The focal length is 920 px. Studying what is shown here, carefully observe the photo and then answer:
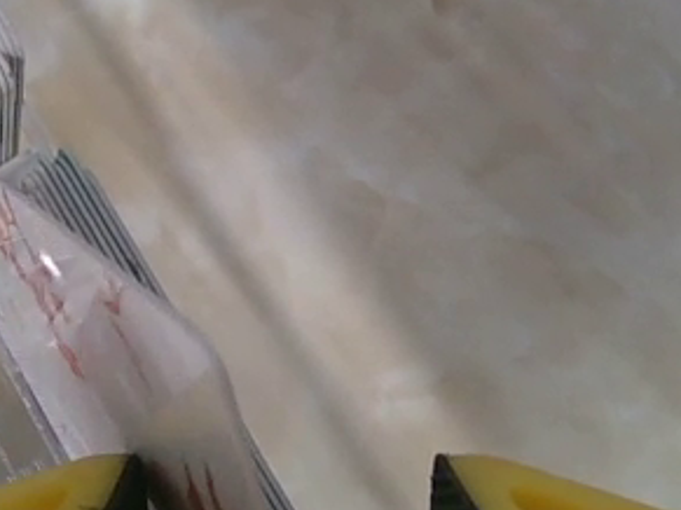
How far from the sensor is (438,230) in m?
0.223

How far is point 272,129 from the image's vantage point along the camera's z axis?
0.226 metres

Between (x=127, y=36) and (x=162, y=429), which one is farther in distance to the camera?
(x=127, y=36)

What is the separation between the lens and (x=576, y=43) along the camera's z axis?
22.7 centimetres

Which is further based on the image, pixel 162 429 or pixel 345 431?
pixel 345 431

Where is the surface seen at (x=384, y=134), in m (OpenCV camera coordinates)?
(0.011, -0.030, 0.226)

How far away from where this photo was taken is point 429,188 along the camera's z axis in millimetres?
224

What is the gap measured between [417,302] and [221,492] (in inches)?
5.61

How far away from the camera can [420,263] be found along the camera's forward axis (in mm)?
223

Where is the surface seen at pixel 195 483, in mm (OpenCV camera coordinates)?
(-13, 21, 86)

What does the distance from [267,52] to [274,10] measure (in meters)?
0.011

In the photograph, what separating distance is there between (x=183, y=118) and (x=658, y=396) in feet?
0.427

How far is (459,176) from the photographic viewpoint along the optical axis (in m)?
0.225

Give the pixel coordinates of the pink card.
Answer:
(113, 366)

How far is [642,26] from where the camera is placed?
0.747ft

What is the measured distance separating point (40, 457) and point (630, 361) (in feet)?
0.457

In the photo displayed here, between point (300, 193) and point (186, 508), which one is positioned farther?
point (300, 193)

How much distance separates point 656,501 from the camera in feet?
0.714
